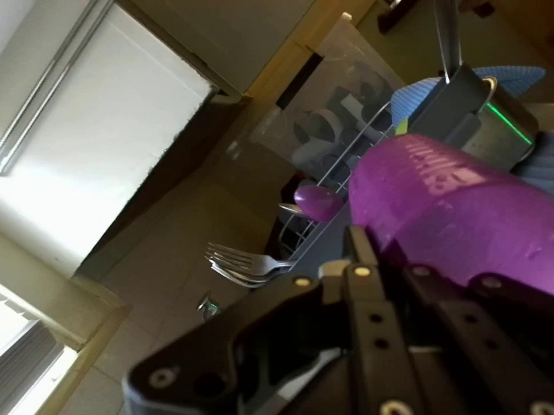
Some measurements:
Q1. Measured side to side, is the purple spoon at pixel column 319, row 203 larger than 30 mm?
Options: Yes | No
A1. Yes

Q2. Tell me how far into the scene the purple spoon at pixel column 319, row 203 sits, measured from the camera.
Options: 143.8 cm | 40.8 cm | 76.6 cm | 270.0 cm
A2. 40.8 cm

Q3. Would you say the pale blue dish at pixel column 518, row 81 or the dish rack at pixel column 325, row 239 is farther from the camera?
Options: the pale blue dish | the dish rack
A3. the pale blue dish

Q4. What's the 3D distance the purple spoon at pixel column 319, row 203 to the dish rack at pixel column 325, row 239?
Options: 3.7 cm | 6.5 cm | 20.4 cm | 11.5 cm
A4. 3.7 cm

